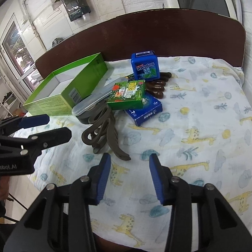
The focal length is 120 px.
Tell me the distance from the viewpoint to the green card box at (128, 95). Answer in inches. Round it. Around 8 in
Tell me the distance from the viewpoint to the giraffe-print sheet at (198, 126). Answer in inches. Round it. Around 6 in
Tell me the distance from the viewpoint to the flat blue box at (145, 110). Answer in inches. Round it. Around 7 in
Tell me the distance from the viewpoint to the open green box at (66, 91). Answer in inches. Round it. Around 9 in
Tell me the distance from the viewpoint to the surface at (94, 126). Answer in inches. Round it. Around 7 in
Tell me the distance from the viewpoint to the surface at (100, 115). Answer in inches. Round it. Around 7 in
